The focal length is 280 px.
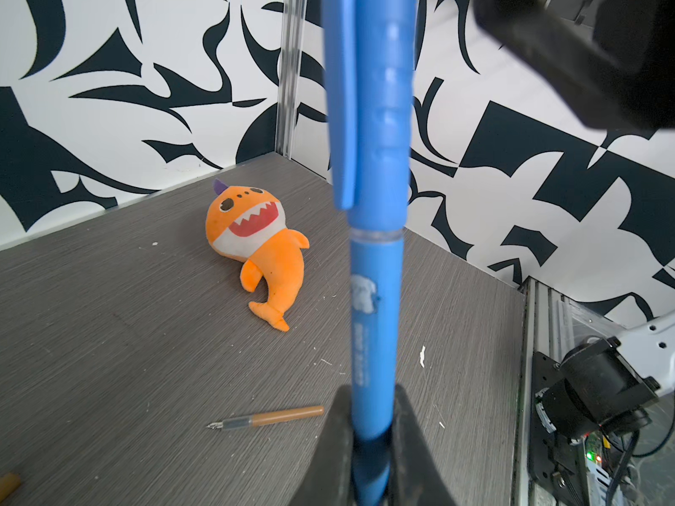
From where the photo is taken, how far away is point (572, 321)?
54.3 cm

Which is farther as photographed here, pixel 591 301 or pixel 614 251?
pixel 591 301

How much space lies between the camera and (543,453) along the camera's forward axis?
0.351 metres

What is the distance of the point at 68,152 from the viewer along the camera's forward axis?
47.3 centimetres

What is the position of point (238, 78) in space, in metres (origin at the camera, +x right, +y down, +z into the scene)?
(-0.213, -0.361, 0.637)

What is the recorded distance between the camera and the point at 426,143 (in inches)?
24.23

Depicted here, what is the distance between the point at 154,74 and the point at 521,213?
0.740 m

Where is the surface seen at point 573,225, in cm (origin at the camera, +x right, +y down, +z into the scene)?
(48.3, -5.3, 52.5)

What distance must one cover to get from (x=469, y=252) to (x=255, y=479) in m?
0.597

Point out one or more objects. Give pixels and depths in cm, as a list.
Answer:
- blue pen (376, 315): 6.2 cm
- blue cap (370, 109): 4.7 cm

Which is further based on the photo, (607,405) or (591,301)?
(591,301)

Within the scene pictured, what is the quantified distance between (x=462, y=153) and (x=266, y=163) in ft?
1.571

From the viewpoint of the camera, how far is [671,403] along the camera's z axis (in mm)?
442

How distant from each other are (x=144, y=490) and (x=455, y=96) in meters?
0.697

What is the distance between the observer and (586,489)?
1.085ft

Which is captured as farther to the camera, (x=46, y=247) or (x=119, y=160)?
(x=119, y=160)

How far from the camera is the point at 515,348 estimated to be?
18.76 inches

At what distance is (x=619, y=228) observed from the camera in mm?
484
